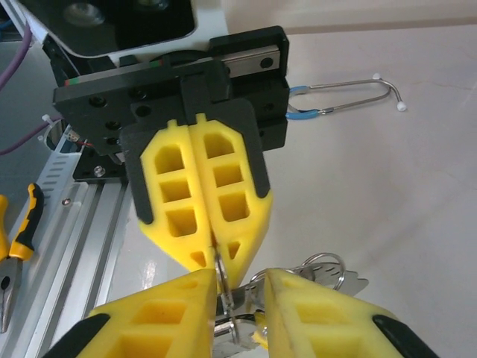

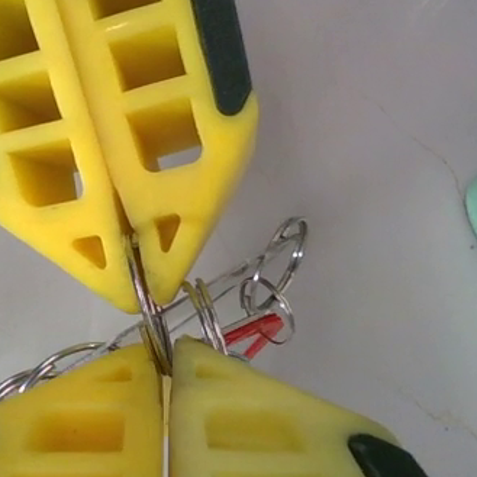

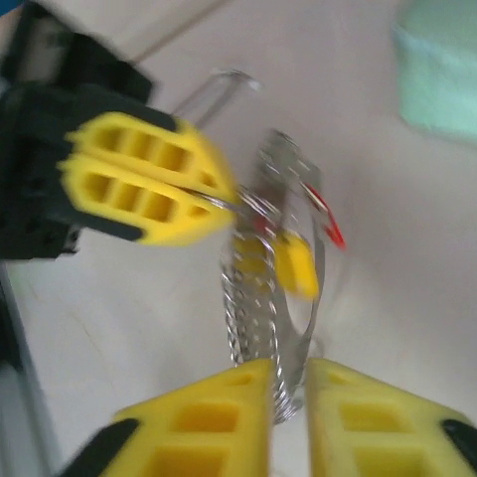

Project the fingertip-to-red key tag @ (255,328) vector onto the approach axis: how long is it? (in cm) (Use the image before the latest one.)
approx. 13.3 cm
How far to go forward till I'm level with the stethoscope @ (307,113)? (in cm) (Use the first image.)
approx. 33.8 cm
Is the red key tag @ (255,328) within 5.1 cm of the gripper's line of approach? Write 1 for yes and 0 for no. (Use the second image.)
0
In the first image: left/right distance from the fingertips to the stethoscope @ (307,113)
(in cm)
9.3 cm to the right
